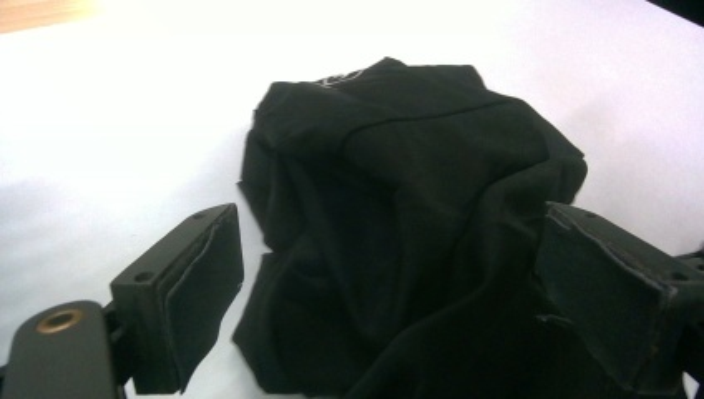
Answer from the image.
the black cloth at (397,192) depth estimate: 17.3 centimeters.
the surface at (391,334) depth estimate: 14.2 centimeters.
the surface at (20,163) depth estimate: 18.7 centimeters.
